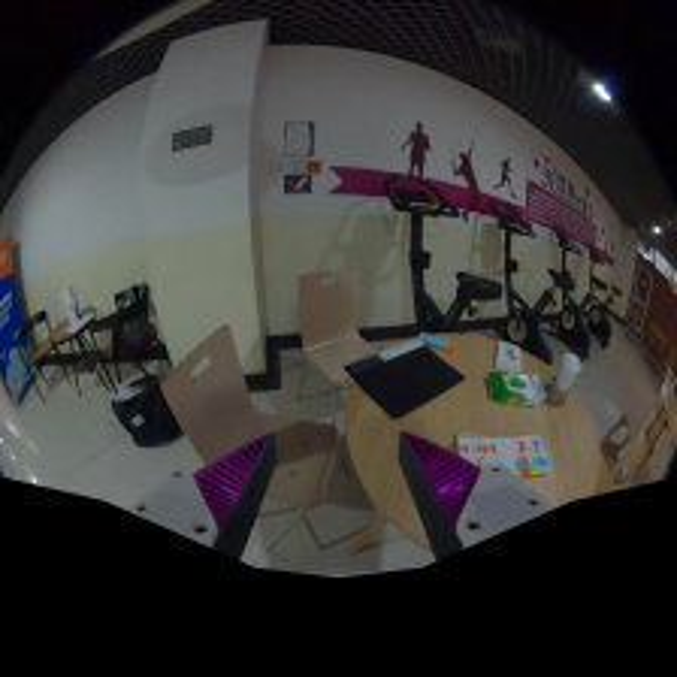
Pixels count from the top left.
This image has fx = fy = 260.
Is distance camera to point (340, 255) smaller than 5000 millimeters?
Yes.
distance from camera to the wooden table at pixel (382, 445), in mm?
Its depth is about 580 millimeters.
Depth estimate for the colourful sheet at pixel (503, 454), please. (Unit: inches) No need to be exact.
That's 20 inches.
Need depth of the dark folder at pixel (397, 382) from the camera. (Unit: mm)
About 767 millimeters from the camera.
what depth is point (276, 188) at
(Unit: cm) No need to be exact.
The camera is 167 centimeters from point (276, 188).
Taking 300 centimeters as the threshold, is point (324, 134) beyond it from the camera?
No.
